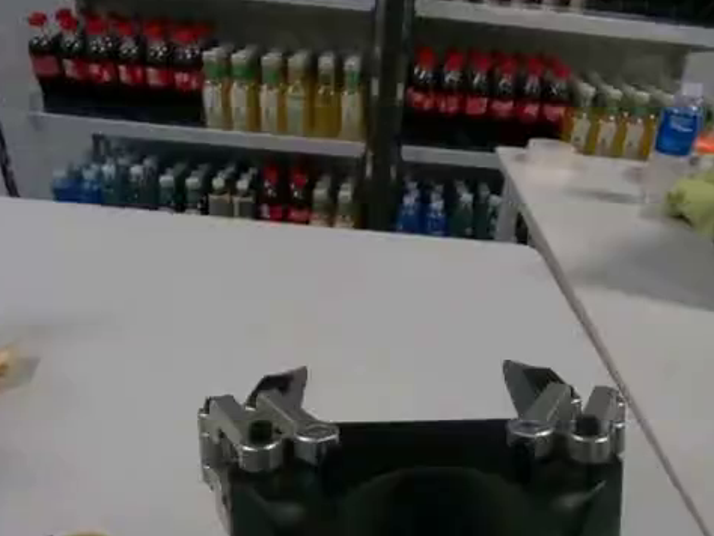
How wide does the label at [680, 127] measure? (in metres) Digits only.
0.056
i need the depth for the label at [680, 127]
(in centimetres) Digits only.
81.1
